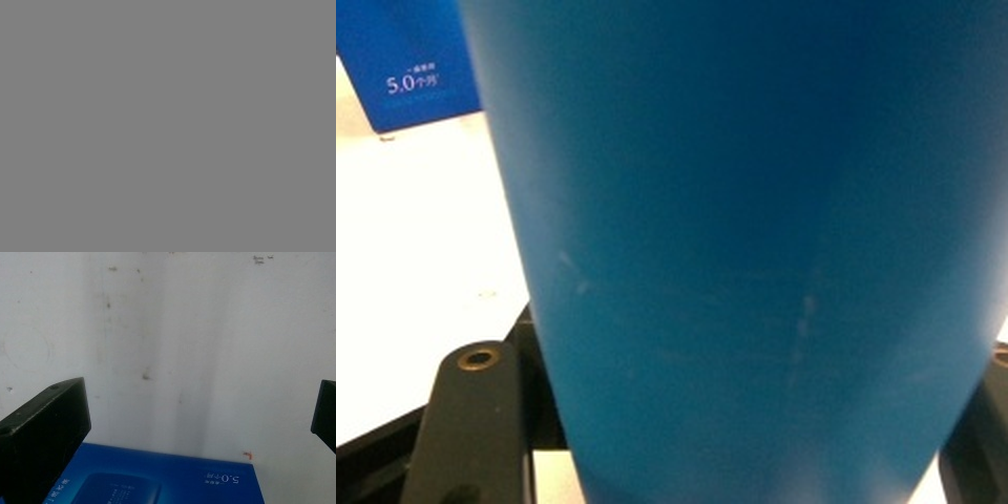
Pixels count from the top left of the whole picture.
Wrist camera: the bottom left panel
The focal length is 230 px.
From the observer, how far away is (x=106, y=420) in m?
0.251

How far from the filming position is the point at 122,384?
23.6cm

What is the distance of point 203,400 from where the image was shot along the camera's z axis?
0.747 feet

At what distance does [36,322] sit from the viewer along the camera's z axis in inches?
9.08

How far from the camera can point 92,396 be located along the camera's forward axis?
0.803 ft

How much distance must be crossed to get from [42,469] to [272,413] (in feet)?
0.681

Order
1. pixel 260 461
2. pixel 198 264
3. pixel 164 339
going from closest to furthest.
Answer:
1. pixel 198 264
2. pixel 164 339
3. pixel 260 461

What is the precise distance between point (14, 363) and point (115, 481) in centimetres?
16.4

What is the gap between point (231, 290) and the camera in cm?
19.5

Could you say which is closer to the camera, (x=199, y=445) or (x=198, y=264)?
(x=198, y=264)

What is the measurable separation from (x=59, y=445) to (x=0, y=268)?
0.226m

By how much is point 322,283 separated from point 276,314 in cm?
4.3

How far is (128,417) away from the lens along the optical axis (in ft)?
0.805

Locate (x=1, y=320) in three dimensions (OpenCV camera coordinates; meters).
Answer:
(-0.168, -0.058, 0.235)

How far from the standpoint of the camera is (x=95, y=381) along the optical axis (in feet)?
0.786

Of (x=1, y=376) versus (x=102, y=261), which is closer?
(x=102, y=261)

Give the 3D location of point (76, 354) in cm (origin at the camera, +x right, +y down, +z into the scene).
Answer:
(-9.1, -2.4, 23.4)
